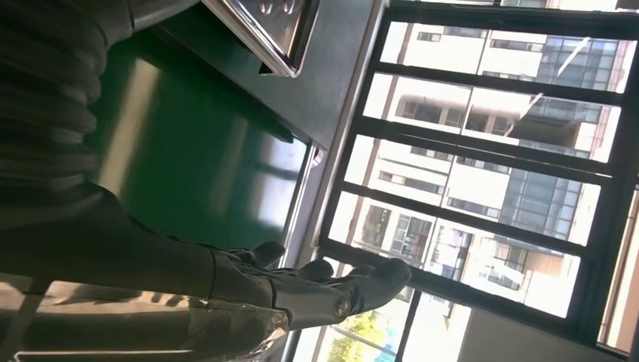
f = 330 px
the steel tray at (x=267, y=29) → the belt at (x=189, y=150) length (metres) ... 0.21
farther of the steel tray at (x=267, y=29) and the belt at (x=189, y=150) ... belt
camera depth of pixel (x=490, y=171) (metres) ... 2.94
